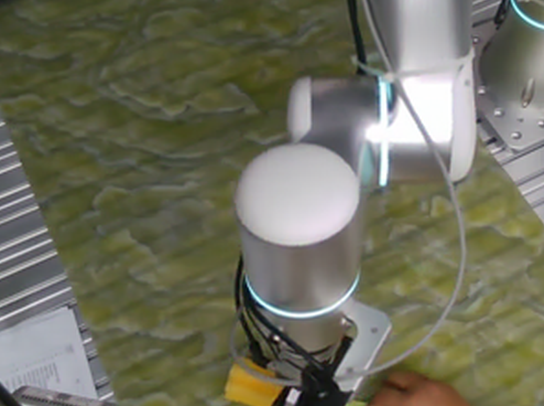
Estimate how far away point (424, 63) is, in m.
0.69
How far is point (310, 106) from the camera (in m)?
0.70
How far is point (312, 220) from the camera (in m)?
0.60
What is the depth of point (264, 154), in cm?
61.0
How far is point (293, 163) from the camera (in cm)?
60.3
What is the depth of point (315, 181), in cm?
59.7
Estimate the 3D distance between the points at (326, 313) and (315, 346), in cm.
4.6
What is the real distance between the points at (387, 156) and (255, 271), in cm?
15.0
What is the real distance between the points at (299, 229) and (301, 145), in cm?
6.2
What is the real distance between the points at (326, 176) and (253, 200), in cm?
5.4
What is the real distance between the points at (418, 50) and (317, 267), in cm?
19.7
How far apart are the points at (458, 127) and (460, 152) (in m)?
0.02
